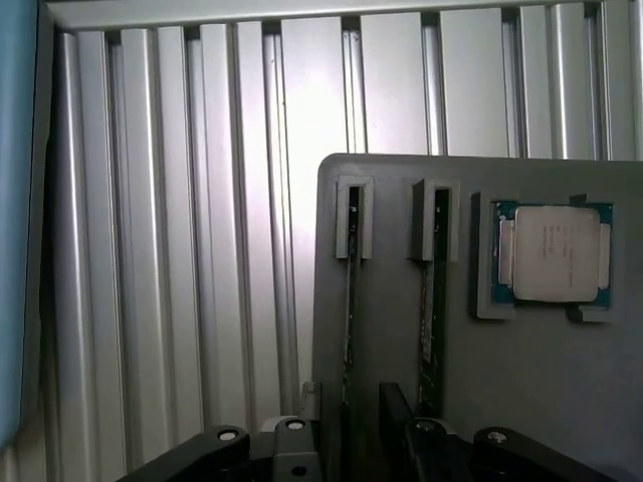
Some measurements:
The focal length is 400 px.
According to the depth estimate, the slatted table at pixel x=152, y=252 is 20 cm from the camera.
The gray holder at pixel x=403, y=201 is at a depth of 19 cm.
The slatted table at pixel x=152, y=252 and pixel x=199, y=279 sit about 3 cm from each other.
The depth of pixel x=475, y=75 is 20 cm.
